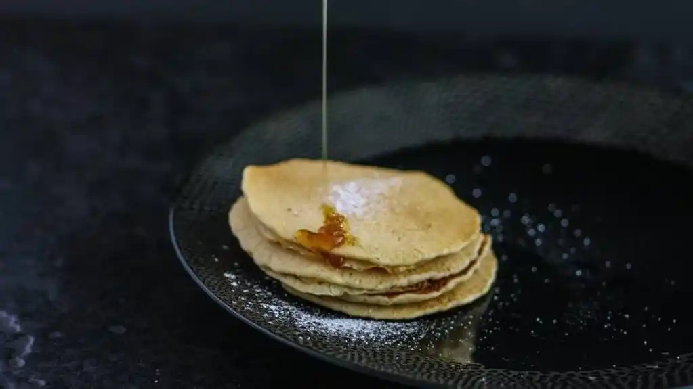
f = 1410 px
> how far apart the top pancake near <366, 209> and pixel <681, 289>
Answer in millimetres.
144 millimetres
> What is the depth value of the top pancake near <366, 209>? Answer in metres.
It's roughly 0.626 metres from the lens.
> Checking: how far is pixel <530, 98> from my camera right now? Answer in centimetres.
Close to 74.5 centimetres.
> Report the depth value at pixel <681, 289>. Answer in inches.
24.5 inches, roughly.
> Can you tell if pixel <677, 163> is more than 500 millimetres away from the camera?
yes
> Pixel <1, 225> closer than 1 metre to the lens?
yes
